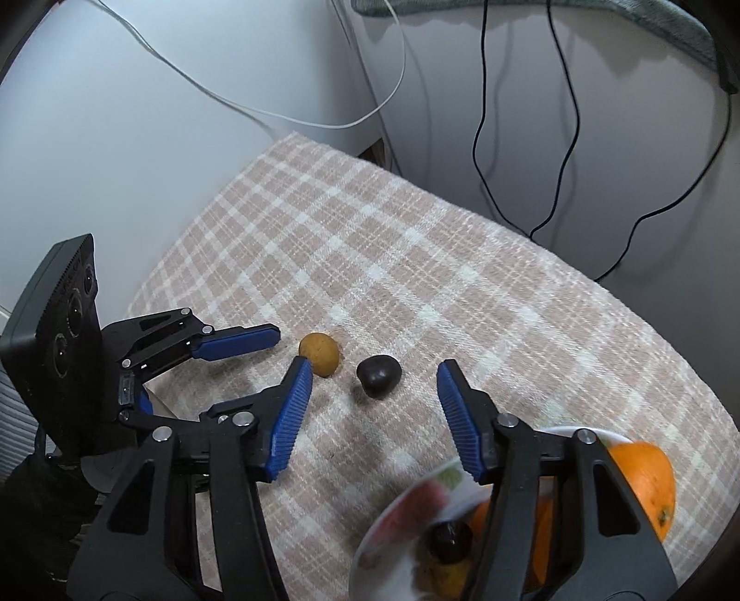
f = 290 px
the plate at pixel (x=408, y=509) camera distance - 10.5 cm.
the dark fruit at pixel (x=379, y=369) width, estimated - 2.5 cm.
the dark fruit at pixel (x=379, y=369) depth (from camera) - 15.2 cm.
